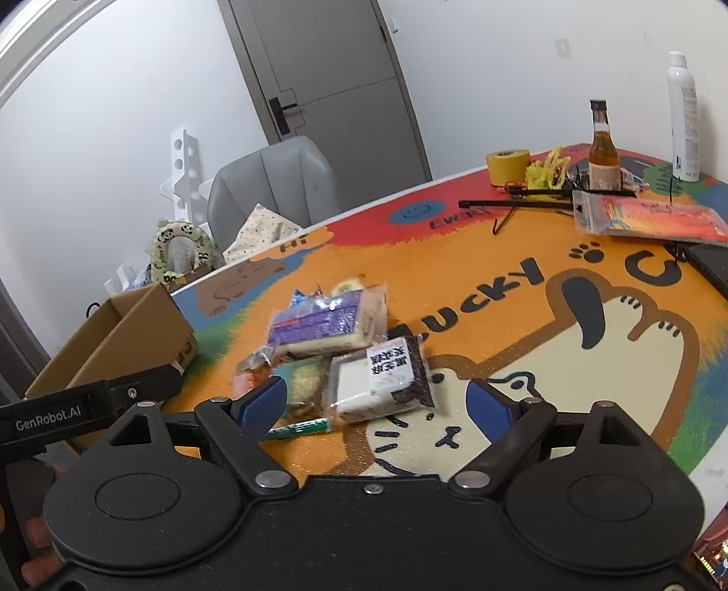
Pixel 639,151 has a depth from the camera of 56.4 centimetres.
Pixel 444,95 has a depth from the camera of 140.4 centimetres.
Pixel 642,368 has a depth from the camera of 18.7 centimetres.
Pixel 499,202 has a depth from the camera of 45.8 centimetres.
